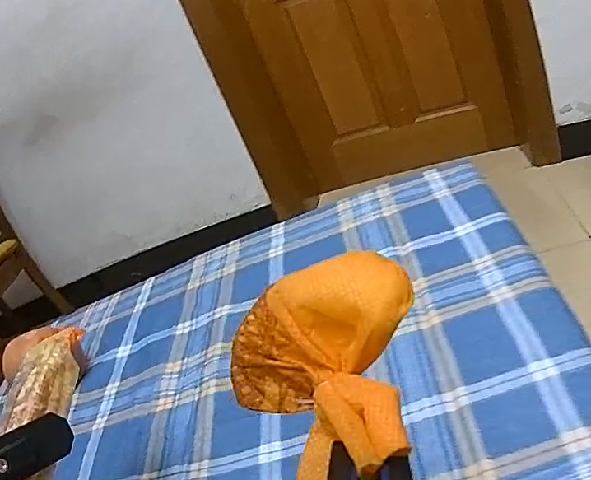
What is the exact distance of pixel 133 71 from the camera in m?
1.546

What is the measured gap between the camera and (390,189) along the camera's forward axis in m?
0.468

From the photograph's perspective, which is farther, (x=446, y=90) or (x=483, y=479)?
(x=446, y=90)

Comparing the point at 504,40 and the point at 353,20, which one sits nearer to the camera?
the point at 504,40

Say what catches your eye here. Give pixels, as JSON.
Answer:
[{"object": "orange mesh bag", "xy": [321, 341]}]

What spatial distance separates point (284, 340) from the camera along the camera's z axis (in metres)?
0.133

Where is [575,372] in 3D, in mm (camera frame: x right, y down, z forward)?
(140, 63, 218)

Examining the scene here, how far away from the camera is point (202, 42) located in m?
1.489

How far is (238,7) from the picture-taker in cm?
163.5

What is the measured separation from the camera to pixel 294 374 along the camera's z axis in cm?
13.2

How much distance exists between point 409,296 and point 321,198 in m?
1.819

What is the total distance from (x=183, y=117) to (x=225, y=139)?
0.528 feet

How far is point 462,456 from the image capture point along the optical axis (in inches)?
8.25

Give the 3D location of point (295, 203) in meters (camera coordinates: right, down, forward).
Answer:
(-0.003, -0.128, 1.791)

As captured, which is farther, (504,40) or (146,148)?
(146,148)

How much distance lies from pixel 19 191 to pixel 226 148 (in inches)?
34.25

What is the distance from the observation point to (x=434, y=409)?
24.1 centimetres

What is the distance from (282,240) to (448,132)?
4.816ft
